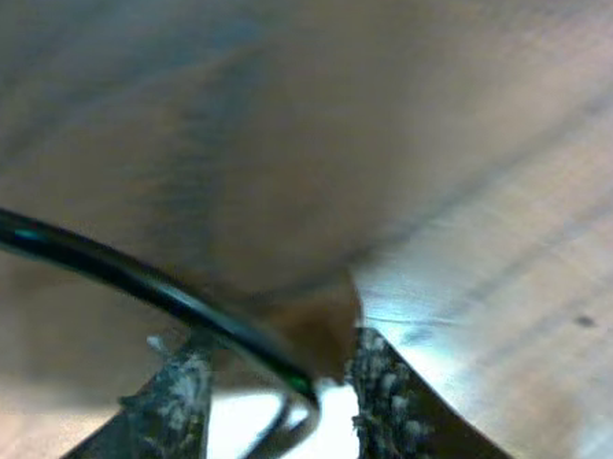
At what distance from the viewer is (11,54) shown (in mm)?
75

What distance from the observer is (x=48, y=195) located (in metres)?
0.082

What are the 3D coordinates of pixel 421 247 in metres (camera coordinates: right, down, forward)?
(0.024, 0.004, 0.095)

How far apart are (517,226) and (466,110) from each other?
2.7 cm

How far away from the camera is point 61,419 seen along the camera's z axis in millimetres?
94

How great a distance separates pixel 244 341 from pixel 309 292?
0.057ft

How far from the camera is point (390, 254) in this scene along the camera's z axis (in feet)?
0.310

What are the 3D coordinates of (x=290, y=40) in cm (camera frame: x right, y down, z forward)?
(-0.3, -3.5, 8.1)

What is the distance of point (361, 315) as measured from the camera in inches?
3.83

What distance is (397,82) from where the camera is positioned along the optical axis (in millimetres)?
85

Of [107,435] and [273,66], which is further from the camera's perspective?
[273,66]

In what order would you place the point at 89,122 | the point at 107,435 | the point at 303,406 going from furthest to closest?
the point at 303,406
the point at 89,122
the point at 107,435

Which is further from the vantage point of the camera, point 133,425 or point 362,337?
point 362,337

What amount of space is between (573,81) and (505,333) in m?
0.054

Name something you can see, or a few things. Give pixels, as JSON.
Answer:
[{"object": "black cable", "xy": [115, 270]}]

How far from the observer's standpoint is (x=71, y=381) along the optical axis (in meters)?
0.093

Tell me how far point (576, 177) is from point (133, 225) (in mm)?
91

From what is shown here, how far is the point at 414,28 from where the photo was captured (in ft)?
0.273
